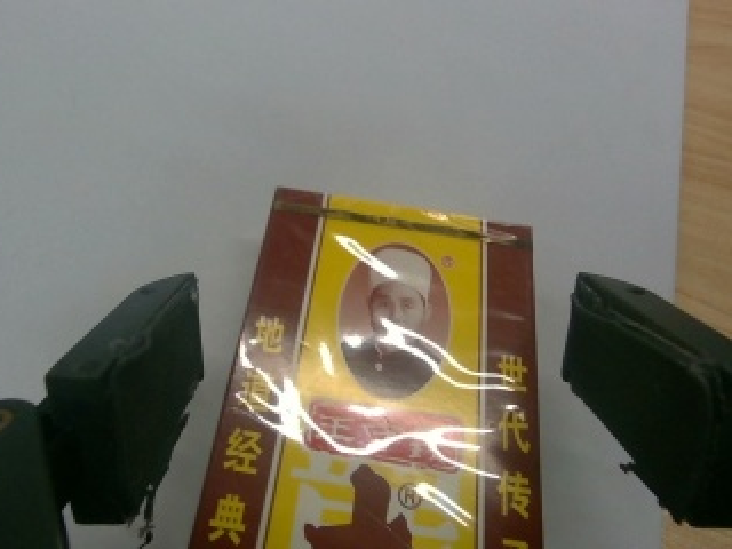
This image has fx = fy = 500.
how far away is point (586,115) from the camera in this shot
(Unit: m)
0.170 m
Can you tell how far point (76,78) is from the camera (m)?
0.153 m
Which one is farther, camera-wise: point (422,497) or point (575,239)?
point (575,239)
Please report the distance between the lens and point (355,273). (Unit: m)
0.105 m
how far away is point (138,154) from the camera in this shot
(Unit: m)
0.142 m
